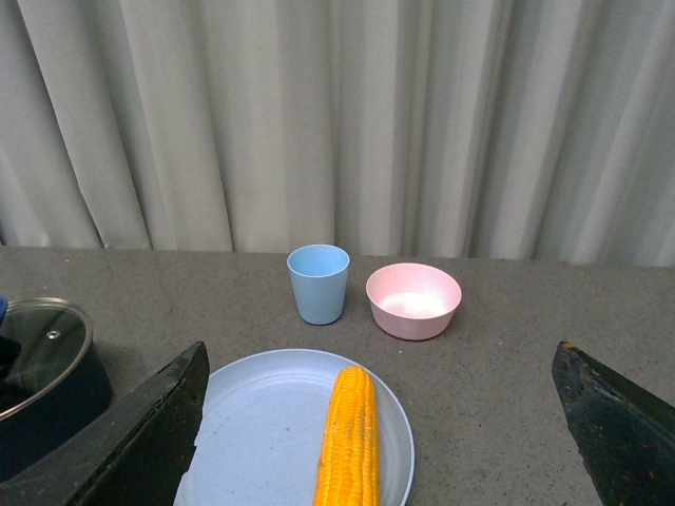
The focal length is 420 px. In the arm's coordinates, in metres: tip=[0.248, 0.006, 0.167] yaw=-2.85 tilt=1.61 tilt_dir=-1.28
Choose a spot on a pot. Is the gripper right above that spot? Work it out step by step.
Pot: at (55, 384)
Going straight down, the gripper lands: below the image
Error right in the image: about -0.257 m
Error up in the image: about 0.186 m
Image right, in the arm's axes = (cos(yaw), sin(yaw)) = (cos(-2.85), sin(-2.85)) = (-0.958, -0.287)
Image up, in the arm's axes = (-sin(yaw), cos(yaw)) = (0.287, -0.958)
Move = error right * image right + error up * image up = -0.257 * (-0.958, -0.287) + 0.186 * (0.287, -0.958) = (0.300, -0.104) m
New position = tip + move = (0.248, 0.006) + (0.300, -0.104) = (0.548, -0.098) m
Length of the move = sqrt(0.300^2 + (-0.104)^2) = 0.318 m
Lined up (within 0.02 m)? 0.318 >= 0.02, so no
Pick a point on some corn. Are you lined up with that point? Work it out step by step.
Corn: at (348, 480)
Going straight down, the gripper lands: below the image
Error right in the image: about -0.007 m
Error up in the image: about 0.120 m
Image right, in the arm's axes = (cos(yaw), sin(yaw)) = (cos(-2.85), sin(-2.85)) = (-0.958, -0.287)
Image up, in the arm's axes = (-sin(yaw), cos(yaw)) = (0.287, -0.958)
Move = error right * image right + error up * image up = -0.007 * (-0.958, -0.287) + 0.120 * (0.287, -0.958) = (0.041, -0.113) m
New position = tip + move = (0.248, 0.006) + (0.041, -0.113) = (0.289, -0.107) m
Length of the move = sqrt(0.041^2 + (-0.113)^2) = 0.120 m
Lined up (within 0.02 m)? 0.120 >= 0.02, so no
